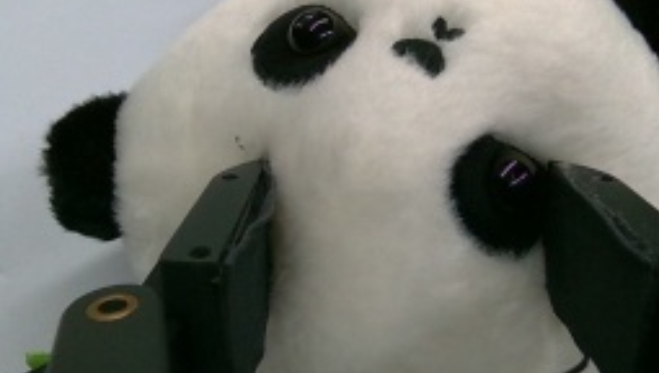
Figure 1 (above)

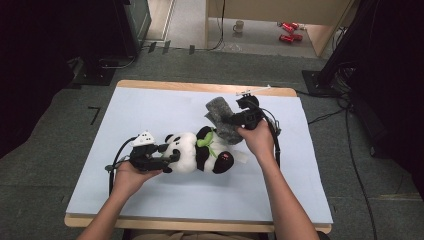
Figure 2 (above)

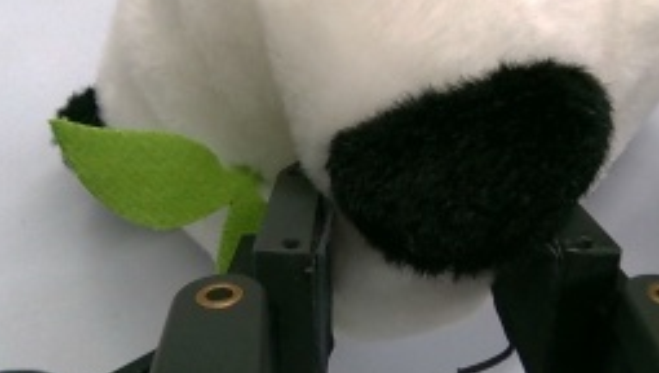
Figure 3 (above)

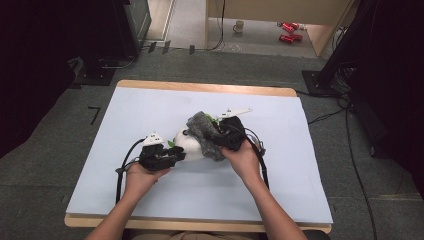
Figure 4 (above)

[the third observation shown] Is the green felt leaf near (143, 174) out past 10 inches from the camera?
no

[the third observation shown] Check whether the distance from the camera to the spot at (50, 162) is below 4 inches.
no

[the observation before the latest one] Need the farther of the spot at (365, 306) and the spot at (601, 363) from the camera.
The spot at (365, 306) is the more distant one.

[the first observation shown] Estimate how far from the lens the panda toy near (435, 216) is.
4.0 inches from the camera.

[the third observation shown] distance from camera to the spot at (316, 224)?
Approximately 3.3 inches.

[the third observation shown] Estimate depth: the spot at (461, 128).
Close to 3.0 inches.

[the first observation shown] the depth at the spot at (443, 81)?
That's 4.2 inches.

